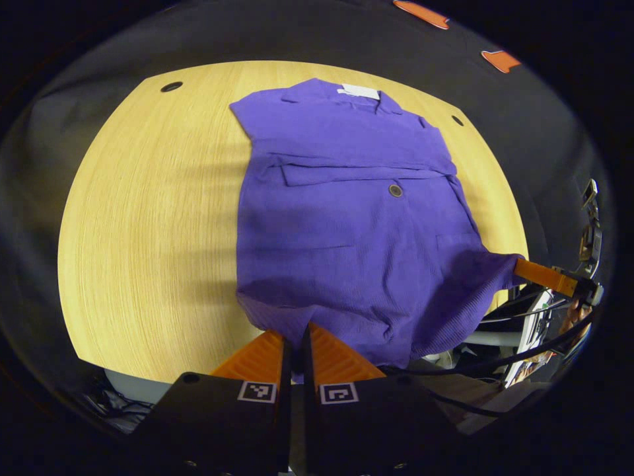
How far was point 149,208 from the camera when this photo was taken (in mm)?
216

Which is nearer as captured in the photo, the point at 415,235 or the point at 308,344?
the point at 308,344

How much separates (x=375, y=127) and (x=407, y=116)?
150 mm

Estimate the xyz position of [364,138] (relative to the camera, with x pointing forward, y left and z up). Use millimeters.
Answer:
(319, -84, 192)

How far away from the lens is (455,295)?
27.4 cm

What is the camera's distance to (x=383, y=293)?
0.825 ft

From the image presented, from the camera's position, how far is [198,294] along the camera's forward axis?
20.6 cm

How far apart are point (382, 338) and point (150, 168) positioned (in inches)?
16.76

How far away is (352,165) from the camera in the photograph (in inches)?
11.40

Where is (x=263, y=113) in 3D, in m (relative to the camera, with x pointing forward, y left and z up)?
(0.297, 0.087, 0.245)

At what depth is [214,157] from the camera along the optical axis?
259 mm

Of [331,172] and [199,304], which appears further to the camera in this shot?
[331,172]

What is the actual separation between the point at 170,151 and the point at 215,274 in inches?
9.21

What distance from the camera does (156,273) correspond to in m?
0.198

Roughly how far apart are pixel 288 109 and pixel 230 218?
25.2 cm

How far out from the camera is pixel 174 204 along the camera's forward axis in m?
0.227

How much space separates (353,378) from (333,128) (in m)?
0.368

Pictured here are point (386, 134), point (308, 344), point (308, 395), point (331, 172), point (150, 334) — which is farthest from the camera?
point (386, 134)

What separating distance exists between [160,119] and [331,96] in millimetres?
353

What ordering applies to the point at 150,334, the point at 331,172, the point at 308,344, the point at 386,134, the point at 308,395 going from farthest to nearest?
the point at 386,134 → the point at 331,172 → the point at 150,334 → the point at 308,344 → the point at 308,395

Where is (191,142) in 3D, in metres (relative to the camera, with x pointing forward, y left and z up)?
(0.259, 0.193, 0.174)

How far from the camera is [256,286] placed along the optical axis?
22.3 cm

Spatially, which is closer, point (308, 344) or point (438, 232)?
point (308, 344)
